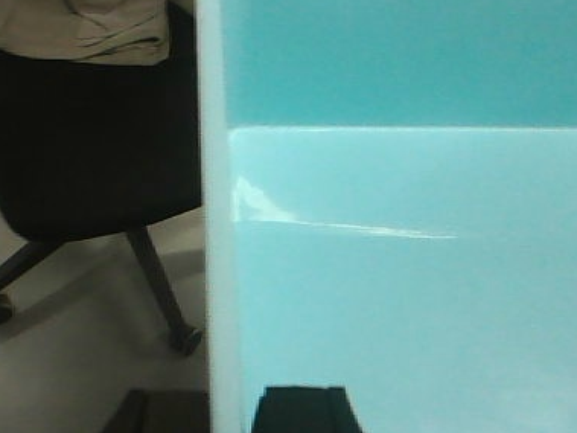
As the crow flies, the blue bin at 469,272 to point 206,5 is 118 mm.
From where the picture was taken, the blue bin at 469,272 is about 231 mm away.
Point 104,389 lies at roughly 1350 mm from the camera.
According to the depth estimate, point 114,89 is 1067 mm from the camera.
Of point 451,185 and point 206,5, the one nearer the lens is point 206,5.
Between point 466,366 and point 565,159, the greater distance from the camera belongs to point 565,159.
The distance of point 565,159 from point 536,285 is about 53 mm.
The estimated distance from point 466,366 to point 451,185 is 59 mm.
